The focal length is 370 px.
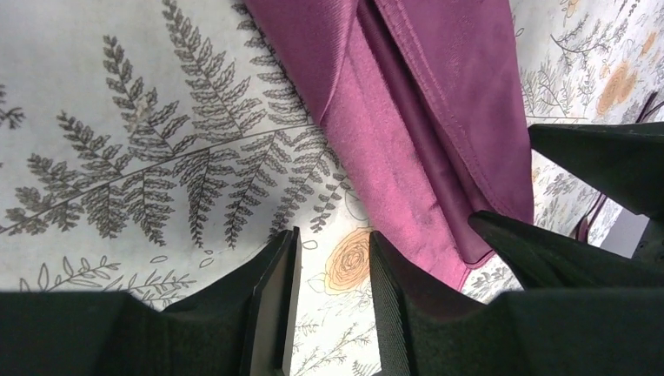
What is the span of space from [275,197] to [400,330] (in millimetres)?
76

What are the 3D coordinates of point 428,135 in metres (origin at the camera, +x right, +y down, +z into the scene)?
(0.039, -0.021, 0.150)

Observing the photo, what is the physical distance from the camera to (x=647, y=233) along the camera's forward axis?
0.188 m

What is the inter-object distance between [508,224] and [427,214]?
0.037 m

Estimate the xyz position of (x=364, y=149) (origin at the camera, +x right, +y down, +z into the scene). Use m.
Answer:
(0.012, -0.014, 0.134)

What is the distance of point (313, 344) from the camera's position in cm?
20.1

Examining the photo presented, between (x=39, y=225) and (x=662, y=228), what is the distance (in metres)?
0.254

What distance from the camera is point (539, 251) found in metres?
0.155

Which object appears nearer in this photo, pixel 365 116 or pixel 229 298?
pixel 229 298

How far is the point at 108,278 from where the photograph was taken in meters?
0.112

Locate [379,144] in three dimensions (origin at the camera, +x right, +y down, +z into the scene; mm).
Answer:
(18, -16, 139)

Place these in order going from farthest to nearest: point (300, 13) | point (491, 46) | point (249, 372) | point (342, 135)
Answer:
point (491, 46), point (342, 135), point (300, 13), point (249, 372)

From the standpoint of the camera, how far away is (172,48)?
95 mm

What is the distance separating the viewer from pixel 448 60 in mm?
136

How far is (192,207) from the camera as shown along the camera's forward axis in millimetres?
119

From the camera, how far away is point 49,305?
0.111 feet

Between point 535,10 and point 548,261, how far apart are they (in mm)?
128

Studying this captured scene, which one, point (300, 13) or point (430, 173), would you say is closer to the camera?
point (300, 13)

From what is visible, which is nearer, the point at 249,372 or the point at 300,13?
the point at 249,372

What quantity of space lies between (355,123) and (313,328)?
0.390 ft

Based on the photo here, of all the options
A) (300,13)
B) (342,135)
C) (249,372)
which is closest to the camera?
(249,372)

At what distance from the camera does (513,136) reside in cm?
17.9

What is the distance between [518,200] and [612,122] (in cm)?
24.6
